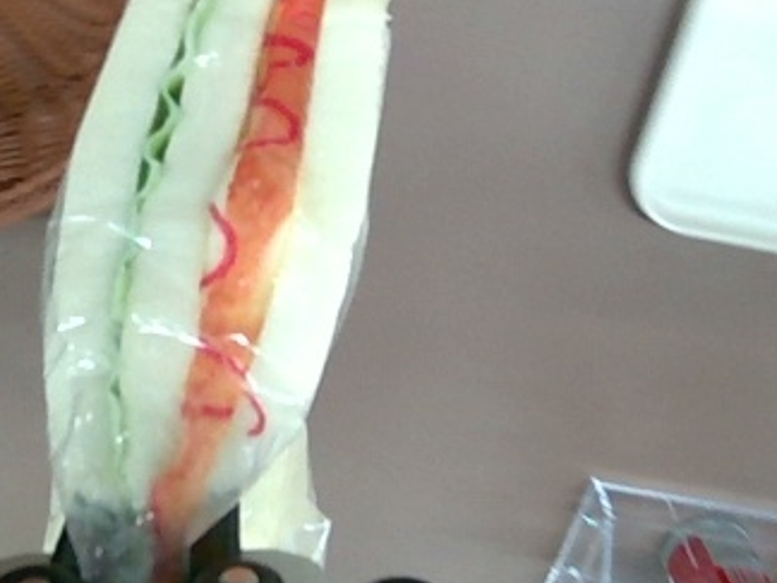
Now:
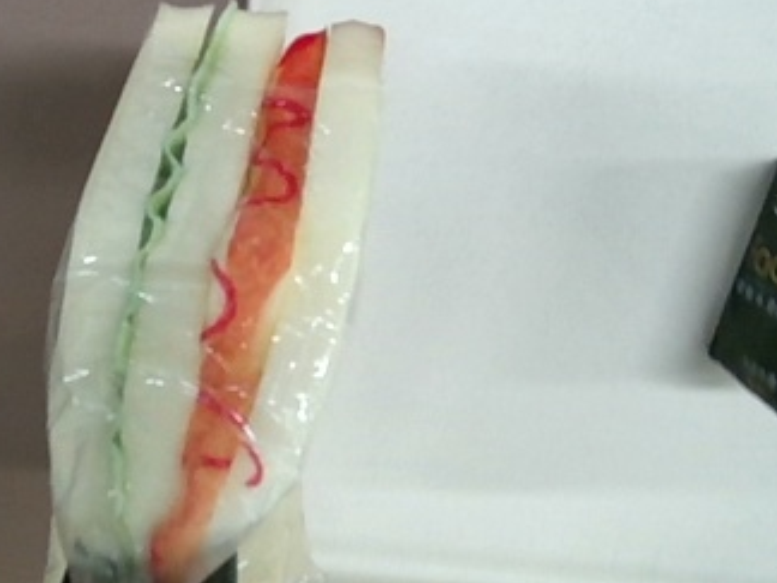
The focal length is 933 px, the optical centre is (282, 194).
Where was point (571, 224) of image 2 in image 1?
out of view
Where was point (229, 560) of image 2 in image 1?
on the gripper
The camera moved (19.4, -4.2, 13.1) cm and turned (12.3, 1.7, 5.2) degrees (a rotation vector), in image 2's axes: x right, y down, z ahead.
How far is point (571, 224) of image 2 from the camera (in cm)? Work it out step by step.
Same point in image 1: out of view, so can't triangulate
Depth by eye ≈ 31.7 cm
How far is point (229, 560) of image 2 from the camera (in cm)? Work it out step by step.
Same point in image 1: it moves with the camera, so can't triangulate
Depth by eye ≈ 13.1 cm
